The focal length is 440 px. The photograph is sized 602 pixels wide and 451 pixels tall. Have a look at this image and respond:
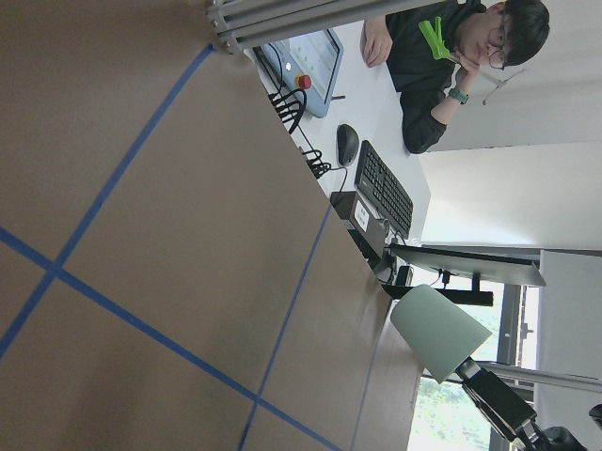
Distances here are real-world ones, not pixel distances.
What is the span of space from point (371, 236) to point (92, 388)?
823 mm

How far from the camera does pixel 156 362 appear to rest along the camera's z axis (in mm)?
529

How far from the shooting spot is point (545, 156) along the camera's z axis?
222.2cm

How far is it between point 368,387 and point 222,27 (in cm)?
85.7

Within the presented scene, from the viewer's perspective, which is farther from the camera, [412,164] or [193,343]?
[412,164]

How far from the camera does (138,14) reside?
0.499m

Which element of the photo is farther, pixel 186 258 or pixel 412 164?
pixel 412 164

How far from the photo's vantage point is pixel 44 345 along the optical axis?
1.372 ft

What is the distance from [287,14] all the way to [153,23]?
0.160 m

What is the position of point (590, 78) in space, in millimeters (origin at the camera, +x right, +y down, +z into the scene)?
(1444, -745, 2168)

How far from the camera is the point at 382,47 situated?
4.104ft

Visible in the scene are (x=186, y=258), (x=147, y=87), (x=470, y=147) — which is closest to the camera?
(x=147, y=87)

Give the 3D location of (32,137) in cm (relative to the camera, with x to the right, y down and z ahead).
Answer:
(-25.1, -8.4, 40.7)

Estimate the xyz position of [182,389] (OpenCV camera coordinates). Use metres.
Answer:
(-0.154, 0.210, 0.564)

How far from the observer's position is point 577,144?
210.2 centimetres

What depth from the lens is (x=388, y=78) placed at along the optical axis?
140.7 centimetres

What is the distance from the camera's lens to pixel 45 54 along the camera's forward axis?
41.5 cm

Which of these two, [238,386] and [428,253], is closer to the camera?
[238,386]

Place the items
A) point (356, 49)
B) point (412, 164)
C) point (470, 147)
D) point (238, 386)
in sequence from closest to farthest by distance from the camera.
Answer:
point (238, 386) → point (356, 49) → point (412, 164) → point (470, 147)

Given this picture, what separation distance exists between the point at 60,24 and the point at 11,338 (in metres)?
0.303

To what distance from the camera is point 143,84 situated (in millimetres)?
508

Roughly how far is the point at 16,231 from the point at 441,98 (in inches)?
55.94

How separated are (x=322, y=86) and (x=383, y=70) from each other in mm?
458
